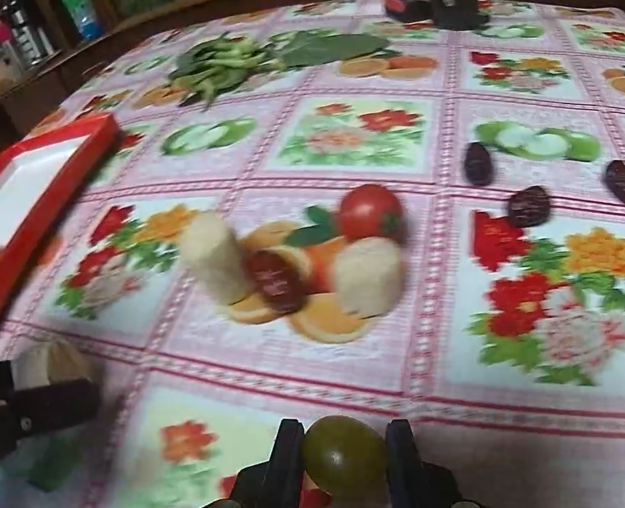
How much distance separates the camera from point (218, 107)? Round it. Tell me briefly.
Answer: Point (218, 107) is at a depth of 35 centimetres.
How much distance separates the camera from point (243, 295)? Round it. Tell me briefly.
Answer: Point (243, 295) is at a depth of 19 centimetres.
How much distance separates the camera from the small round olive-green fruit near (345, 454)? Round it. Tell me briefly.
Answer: The small round olive-green fruit near (345, 454) is at a depth of 10 centimetres.
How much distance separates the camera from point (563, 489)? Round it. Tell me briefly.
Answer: Point (563, 489) is at a depth of 10 centimetres.
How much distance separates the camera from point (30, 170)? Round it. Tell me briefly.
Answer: Point (30, 170) is at a depth of 39 centimetres.
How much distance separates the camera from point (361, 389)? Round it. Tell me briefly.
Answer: Point (361, 389) is at a depth of 15 centimetres.
